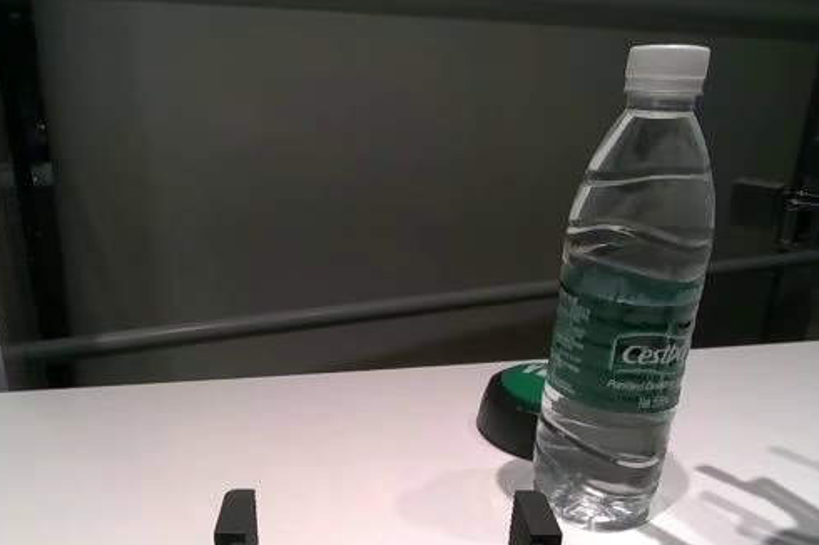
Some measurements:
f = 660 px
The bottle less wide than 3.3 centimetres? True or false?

False

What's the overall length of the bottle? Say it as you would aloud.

Twenty-one centimetres

